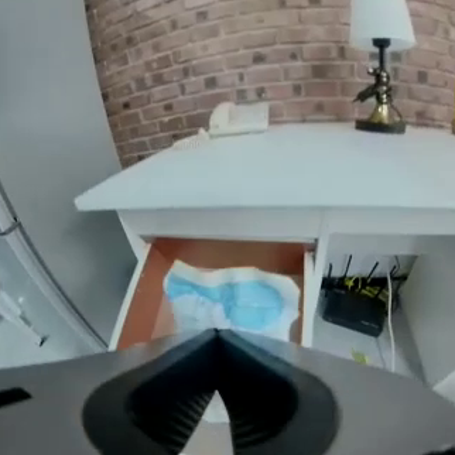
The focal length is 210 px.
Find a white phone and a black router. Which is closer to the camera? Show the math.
White phone: pixel (238, 119), depth ≈ 56.8 cm
Black router: pixel (353, 303), depth ≈ 81.6 cm
Compare the depths: 56.8 < 81.6
Closer to the camera: white phone
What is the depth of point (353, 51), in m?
0.489
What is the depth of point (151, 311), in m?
0.387
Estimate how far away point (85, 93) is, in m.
0.605
